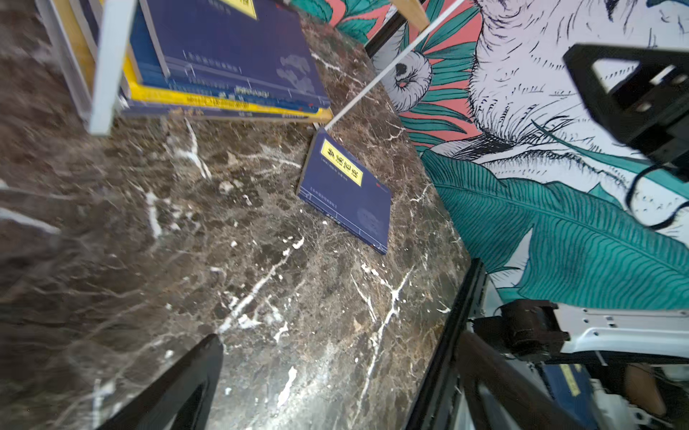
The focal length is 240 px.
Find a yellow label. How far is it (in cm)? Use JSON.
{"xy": [328, 151], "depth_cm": 39.3}
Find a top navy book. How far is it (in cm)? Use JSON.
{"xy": [235, 43], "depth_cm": 22.7}
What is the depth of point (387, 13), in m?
0.728
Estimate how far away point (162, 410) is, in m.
0.065
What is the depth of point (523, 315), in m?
0.425
